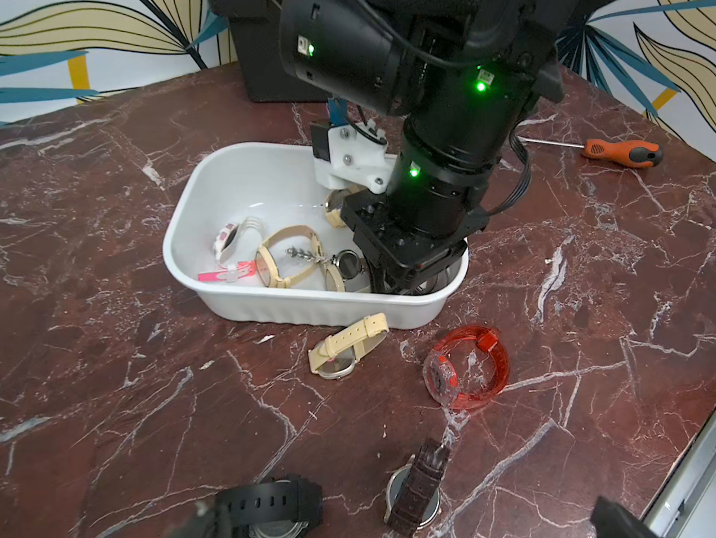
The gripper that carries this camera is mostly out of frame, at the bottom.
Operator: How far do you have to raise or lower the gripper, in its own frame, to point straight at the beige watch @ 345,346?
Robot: 7.6 cm down
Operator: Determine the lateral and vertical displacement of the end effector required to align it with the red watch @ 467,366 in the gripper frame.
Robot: 5.3 cm to the right, then 11.3 cm down
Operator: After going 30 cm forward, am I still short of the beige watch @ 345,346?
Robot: Nope
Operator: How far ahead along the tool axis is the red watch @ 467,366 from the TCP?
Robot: 22.0 cm
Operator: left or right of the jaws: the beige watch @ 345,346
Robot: Left
